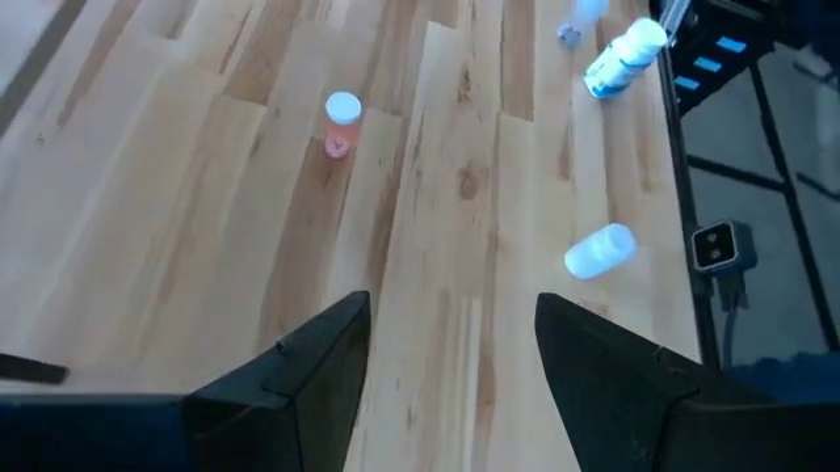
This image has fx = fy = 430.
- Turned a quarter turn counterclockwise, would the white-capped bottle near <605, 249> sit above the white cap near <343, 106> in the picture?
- Yes.
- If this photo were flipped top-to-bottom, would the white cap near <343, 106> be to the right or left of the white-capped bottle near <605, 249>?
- Left.
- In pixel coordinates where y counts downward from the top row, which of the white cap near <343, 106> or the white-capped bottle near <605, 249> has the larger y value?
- The white-capped bottle.
